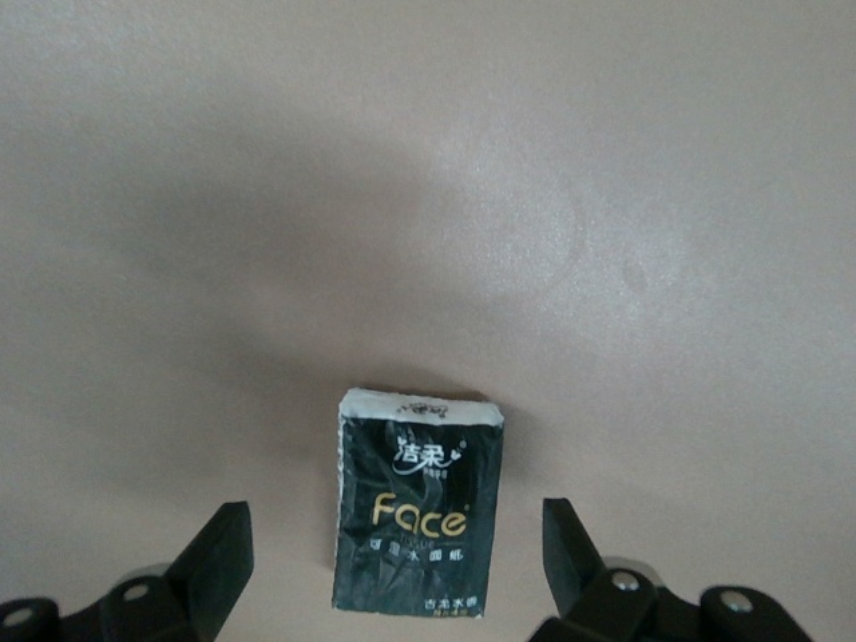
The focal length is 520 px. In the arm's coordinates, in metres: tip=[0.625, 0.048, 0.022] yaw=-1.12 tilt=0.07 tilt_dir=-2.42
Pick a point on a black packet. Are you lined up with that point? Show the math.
Black packet: pixel (416, 519)
Spot straight below the gripper: (397, 511)
Offset right in the image: about 0.006 m
Offset up in the image: about 0.001 m
Image right, in the arm's axes = (cos(yaw), sin(yaw)) = (cos(-1.12), sin(-1.12)) = (0.436, -0.900)
Image up, in the arm's axes = (-sin(yaw), cos(yaw)) = (0.900, 0.436)
Move = offset right * image right + offset up * image up = 0.006 * (0.436, -0.900) + 0.001 * (0.900, 0.436) = (0.004, -0.005) m
New position = tip + move = (0.625, 0.048) + (0.004, -0.005) = (0.629, 0.043) m
Length of the move = sqrt(0.004^2 + (-0.005)^2) = 0.006 m
Lined up (within 0.02 m)? 0.006 < 0.02, so yes
